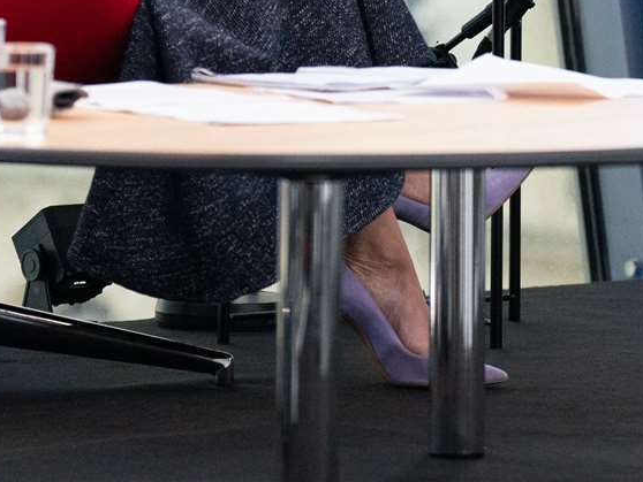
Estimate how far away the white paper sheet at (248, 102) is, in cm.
864.4
